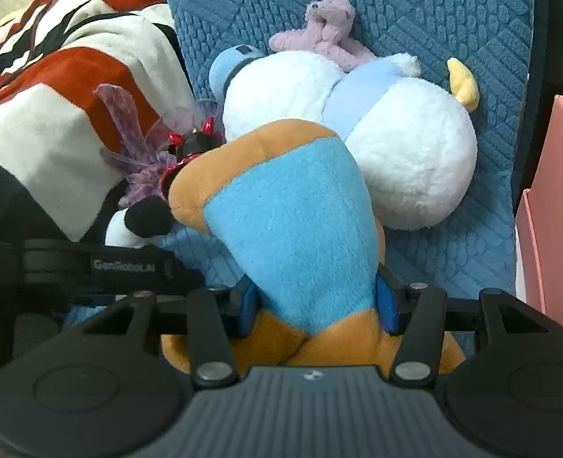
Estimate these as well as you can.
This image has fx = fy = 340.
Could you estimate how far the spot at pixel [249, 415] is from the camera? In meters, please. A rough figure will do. 0.05
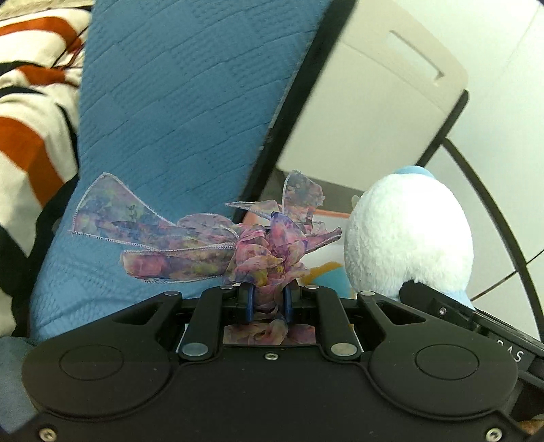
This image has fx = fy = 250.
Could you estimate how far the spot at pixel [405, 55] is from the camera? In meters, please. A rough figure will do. 0.26
